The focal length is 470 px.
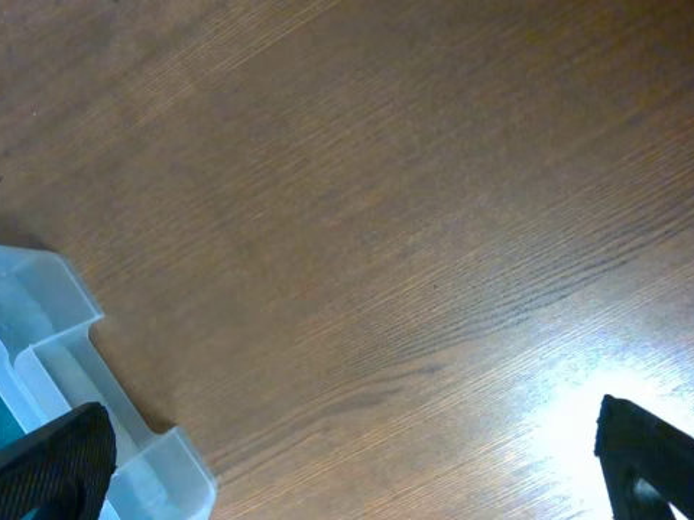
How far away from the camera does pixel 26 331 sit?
11.51 inches

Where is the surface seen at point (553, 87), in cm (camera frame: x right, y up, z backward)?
(15.0, 12.6, -34.3)

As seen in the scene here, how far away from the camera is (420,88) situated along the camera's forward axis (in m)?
0.347

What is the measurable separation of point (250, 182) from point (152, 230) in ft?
0.279

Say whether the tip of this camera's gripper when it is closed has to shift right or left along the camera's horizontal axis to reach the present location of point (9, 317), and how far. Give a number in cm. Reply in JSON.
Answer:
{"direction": "left", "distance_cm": 20.8}

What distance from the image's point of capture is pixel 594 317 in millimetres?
348

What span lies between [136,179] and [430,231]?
22.8 centimetres

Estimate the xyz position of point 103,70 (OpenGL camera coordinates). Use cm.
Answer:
(-18.8, 14.7, -35.5)

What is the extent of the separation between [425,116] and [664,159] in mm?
175

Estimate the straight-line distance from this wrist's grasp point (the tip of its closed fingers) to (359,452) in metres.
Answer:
0.287

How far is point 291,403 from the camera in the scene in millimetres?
359

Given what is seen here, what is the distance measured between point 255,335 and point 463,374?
0.524ft

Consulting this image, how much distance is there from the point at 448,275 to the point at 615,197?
5.24 inches

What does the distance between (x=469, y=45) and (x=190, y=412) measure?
34.9 centimetres

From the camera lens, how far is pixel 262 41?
349mm

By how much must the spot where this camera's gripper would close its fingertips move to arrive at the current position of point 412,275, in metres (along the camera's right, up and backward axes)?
(0.051, 0.023, -0.257)

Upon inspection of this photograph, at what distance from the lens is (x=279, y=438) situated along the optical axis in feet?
1.181

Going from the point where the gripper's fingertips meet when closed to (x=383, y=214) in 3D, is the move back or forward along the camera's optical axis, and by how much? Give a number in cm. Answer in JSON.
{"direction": "forward", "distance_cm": 25.6}

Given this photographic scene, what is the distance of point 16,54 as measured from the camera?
1.170 ft

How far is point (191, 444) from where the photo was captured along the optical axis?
1.189 feet

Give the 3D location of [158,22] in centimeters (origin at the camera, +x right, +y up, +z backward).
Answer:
(-14.4, 18.2, -35.2)

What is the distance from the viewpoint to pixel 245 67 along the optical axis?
35.1 cm
